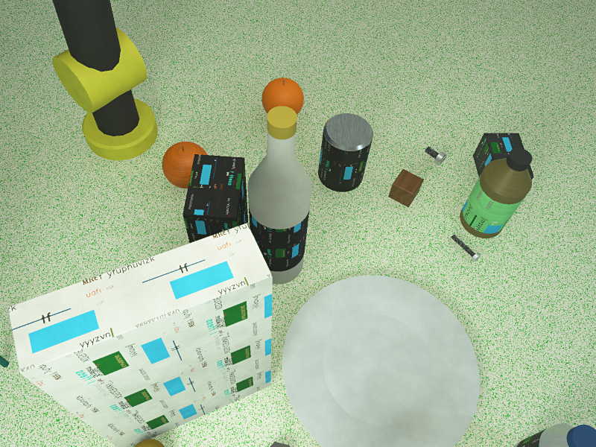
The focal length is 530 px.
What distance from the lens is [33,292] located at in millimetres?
738

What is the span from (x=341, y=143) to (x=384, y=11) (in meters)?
0.493

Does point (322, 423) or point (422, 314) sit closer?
point (322, 423)

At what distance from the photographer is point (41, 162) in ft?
2.821

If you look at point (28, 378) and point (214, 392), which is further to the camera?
point (214, 392)

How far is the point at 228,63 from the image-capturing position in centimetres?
100.5

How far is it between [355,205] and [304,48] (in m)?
0.379

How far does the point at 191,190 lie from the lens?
658 mm

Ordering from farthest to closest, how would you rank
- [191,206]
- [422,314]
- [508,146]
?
1. [508,146]
2. [422,314]
3. [191,206]

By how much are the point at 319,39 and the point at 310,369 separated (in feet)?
2.179

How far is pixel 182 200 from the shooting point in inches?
32.77

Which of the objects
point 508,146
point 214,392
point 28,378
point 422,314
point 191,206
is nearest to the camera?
point 28,378

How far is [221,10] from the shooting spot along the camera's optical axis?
1089 millimetres

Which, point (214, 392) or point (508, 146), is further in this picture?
point (508, 146)

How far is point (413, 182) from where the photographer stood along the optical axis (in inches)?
32.54

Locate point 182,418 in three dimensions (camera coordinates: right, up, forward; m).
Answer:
(-0.138, -0.231, 0.630)

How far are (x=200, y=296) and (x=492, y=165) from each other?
1.651 feet

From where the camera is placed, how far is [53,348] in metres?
0.382

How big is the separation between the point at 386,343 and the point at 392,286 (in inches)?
3.25

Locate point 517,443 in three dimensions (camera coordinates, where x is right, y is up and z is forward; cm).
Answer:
(27.0, -27.1, 65.3)

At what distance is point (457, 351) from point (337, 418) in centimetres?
18.5

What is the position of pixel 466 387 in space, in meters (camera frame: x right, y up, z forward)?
(0.216, -0.210, 0.681)

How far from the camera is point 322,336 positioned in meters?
0.716
